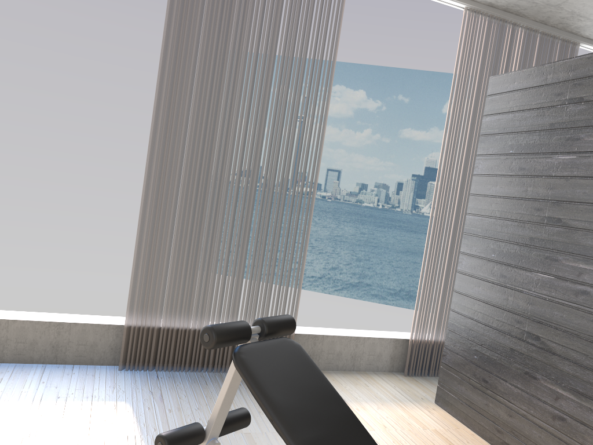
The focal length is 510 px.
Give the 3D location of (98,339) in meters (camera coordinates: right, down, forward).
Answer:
(-1.22, 0.72, 3.15)

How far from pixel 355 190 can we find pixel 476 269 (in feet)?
96.9

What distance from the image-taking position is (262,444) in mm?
2502

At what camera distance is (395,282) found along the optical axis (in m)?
32.2

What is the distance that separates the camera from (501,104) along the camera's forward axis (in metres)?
3.13

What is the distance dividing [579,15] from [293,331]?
3188 millimetres

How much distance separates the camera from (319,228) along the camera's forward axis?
3297cm

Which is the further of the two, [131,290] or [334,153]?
[334,153]

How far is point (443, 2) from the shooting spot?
12.0 ft

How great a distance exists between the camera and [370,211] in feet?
106

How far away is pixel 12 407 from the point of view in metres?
2.49

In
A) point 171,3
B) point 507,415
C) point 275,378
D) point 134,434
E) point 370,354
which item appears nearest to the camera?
point 275,378

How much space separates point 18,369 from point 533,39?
417 centimetres

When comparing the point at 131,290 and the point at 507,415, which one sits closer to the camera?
the point at 507,415

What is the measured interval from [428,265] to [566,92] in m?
1.56

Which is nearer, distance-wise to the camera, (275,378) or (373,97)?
(275,378)

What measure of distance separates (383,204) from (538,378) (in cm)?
2991

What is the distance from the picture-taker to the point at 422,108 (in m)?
31.6

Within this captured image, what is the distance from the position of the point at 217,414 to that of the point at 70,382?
1348 mm

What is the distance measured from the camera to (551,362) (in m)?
2.57

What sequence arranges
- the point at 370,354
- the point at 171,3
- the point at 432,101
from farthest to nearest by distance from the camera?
the point at 432,101, the point at 370,354, the point at 171,3

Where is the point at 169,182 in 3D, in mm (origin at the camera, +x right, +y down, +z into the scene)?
(-769, -241, 3121)

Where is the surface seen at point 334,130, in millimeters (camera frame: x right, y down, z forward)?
(2406, -5859, 32578)
